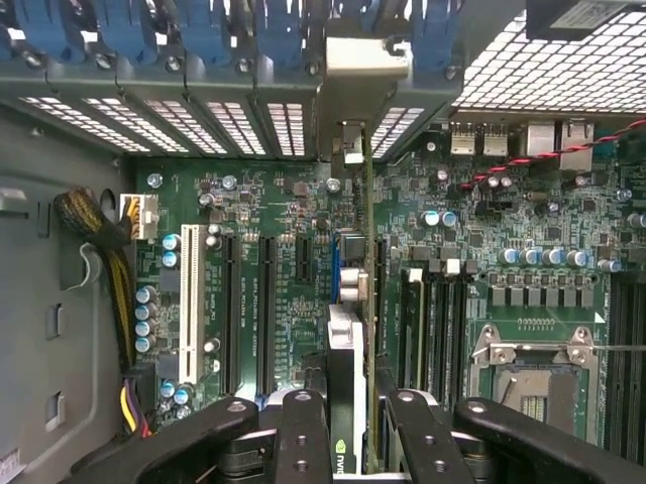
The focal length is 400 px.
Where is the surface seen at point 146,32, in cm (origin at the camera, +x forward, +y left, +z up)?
(10.4, 4.6, 5.7)

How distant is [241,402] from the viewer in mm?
102

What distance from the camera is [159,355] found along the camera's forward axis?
0.221 metres

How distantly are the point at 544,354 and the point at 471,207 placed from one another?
95mm

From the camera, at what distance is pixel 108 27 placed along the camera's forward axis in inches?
3.95

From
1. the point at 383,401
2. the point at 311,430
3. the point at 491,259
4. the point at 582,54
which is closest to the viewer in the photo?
the point at 311,430

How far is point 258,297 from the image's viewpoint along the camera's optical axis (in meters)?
0.224

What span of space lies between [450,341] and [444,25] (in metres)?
0.174

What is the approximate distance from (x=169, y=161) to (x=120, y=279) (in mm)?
70

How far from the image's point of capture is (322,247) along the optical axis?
0.738 ft

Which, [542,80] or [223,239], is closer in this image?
[542,80]

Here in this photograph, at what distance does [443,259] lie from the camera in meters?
0.222

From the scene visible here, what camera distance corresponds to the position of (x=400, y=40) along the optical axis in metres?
0.108

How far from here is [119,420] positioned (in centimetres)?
22.0

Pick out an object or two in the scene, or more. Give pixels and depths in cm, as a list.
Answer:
- green motherboard [251, 201]: 22.4 cm
- graphics card [347, 347]: 12.7 cm

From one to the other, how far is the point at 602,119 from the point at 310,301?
0.177m

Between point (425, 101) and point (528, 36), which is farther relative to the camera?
point (425, 101)

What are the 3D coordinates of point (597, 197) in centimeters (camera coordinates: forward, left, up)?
(23.0, -16.1, 2.9)
